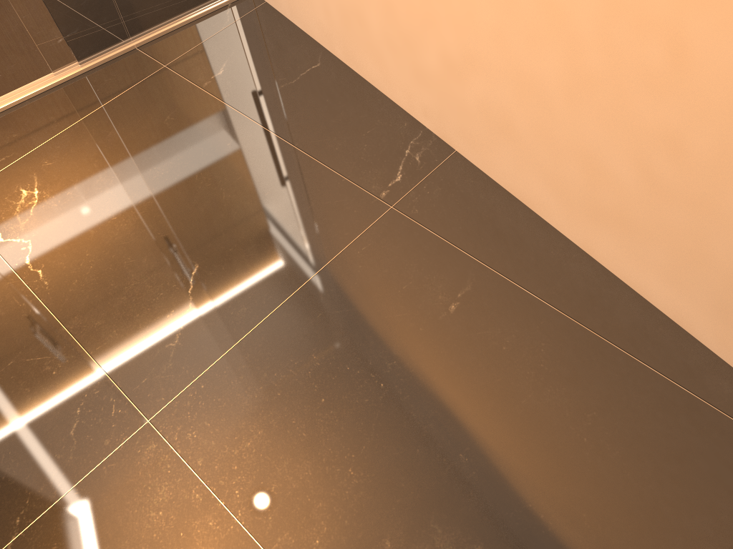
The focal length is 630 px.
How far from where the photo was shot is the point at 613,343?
173 cm

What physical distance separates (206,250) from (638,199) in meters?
1.32

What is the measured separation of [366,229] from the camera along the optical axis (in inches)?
81.5

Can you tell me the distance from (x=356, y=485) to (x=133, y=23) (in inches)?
89.3

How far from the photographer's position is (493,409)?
1.66 m

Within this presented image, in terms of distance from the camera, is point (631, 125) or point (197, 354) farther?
point (197, 354)

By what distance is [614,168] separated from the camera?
5.30 ft

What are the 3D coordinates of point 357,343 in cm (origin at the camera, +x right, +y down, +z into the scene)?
(-3, 20, 182)

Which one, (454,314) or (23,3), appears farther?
(23,3)

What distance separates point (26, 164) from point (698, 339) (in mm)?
2413

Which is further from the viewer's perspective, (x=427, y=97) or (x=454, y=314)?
(x=427, y=97)

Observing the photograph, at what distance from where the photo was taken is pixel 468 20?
5.85 ft

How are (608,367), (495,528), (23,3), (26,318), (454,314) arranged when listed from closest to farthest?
1. (495,528)
2. (608,367)
3. (454,314)
4. (26,318)
5. (23,3)

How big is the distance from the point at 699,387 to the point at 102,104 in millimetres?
2411

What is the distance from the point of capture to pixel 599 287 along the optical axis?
1.84 m

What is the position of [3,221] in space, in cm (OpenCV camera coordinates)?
(-131, -19, 229)

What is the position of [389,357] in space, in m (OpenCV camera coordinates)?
(0.07, 0.23, 1.78)

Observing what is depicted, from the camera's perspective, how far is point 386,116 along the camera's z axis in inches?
94.0

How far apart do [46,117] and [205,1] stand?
892 millimetres

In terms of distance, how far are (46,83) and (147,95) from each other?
0.50m

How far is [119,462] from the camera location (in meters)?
1.69

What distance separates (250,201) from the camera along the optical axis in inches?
86.8

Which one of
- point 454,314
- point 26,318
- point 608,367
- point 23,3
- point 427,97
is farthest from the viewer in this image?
point 23,3
